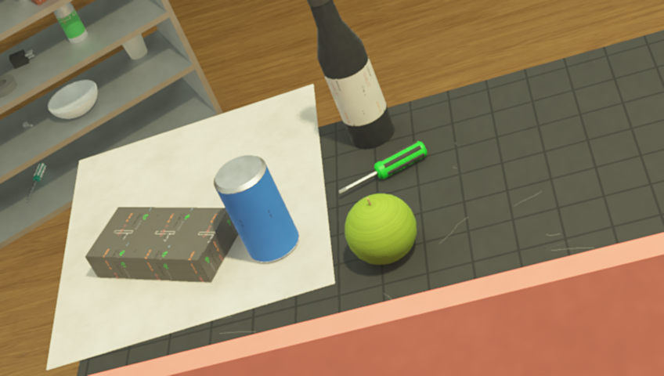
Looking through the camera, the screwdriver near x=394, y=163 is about 1.5 m away.
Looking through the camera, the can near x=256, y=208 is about 1.4 m away.
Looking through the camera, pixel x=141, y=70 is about 3.1 m away.
